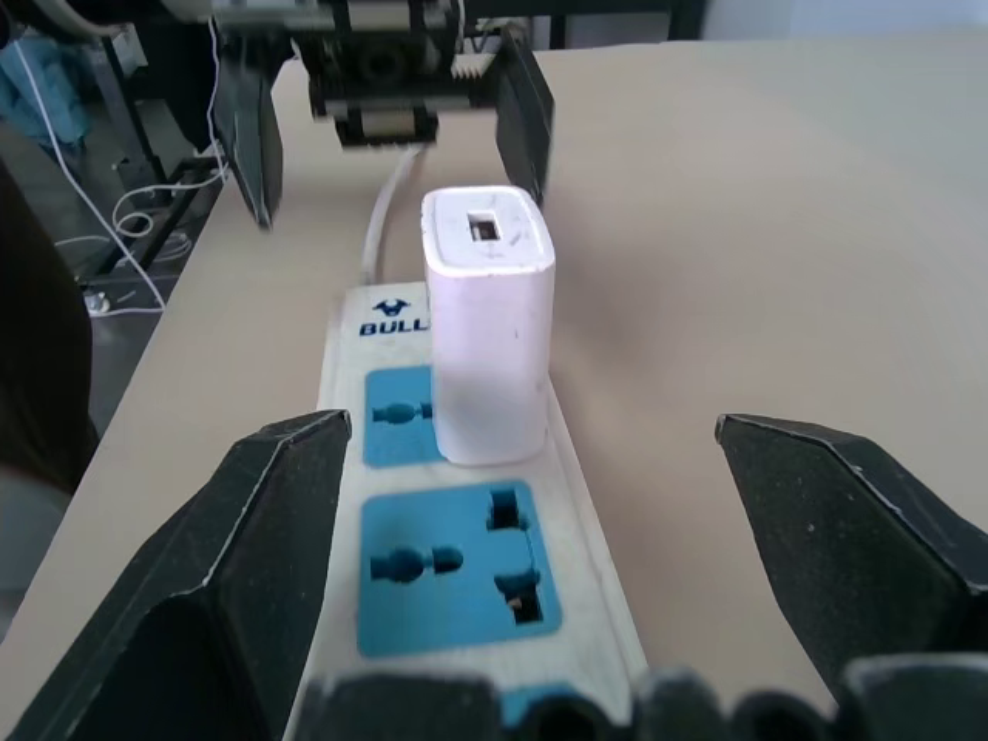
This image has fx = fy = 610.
The physical width of the charger comes out to 2.5 cm.
The camera sees the charger at a depth of 12.1 cm.
The estimated length of the charger is 6.3 cm.
